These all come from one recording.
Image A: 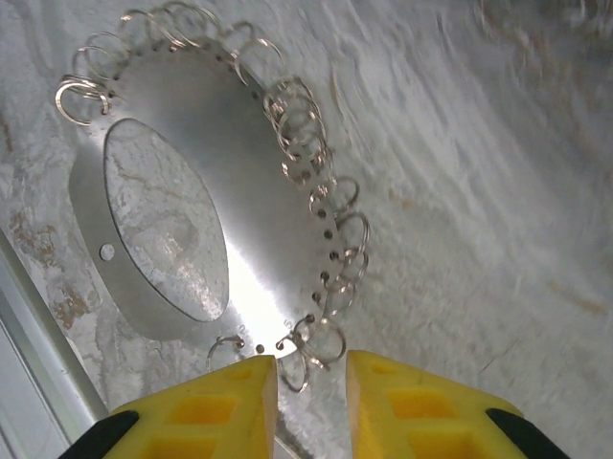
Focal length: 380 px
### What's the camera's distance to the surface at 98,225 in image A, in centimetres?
That's 19.0 cm.

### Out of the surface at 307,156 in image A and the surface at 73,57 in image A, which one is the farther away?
The surface at 73,57 in image A is the more distant one.

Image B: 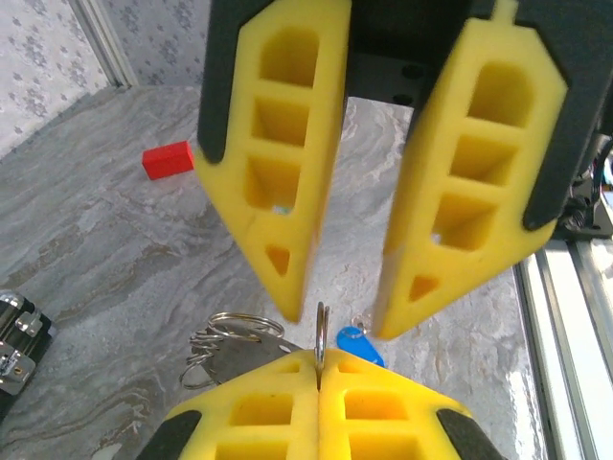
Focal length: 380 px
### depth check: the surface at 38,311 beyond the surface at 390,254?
yep

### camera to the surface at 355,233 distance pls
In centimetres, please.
It's about 38.6 cm away.

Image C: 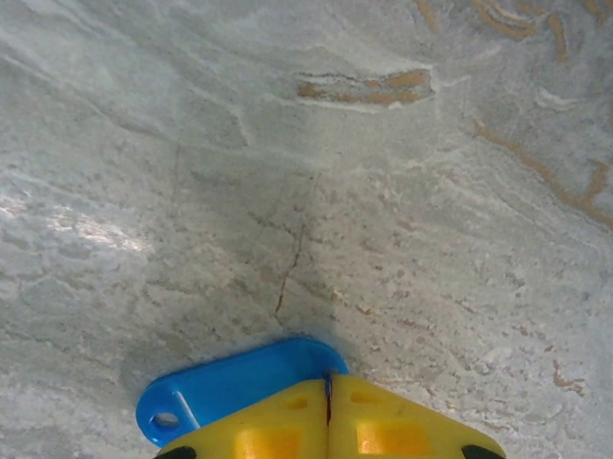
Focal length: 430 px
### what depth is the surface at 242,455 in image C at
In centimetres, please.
Its depth is about 7.1 cm.

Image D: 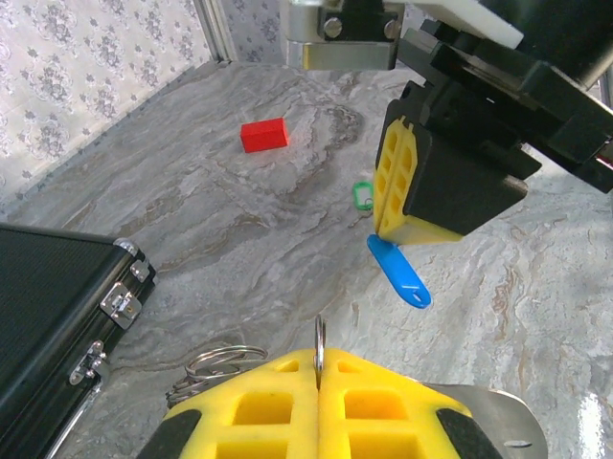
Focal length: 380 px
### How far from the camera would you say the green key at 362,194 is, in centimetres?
42.7 cm from the camera.

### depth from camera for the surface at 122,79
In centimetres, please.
The depth is 66.2 cm.

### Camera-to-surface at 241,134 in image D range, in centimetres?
Roughly 51.0 cm.

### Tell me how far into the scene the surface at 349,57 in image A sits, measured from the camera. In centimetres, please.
Maybe 17.8 cm.

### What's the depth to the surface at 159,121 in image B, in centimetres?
The camera is 61.2 cm from the surface at 159,121 in image B.

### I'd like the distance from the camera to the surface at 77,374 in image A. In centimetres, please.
Approximately 18.4 cm.

